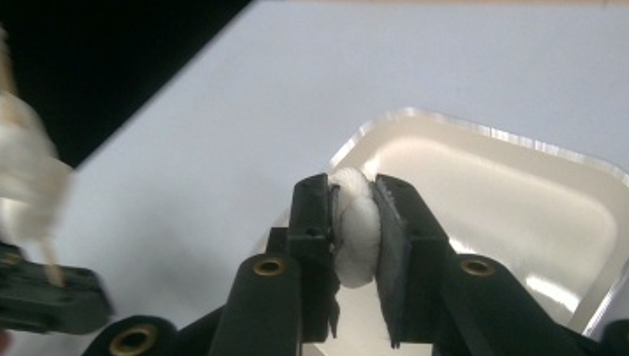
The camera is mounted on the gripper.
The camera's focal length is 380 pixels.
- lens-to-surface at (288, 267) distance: 71 millimetres
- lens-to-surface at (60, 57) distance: 670 millimetres
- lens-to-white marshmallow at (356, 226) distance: 94 millimetres
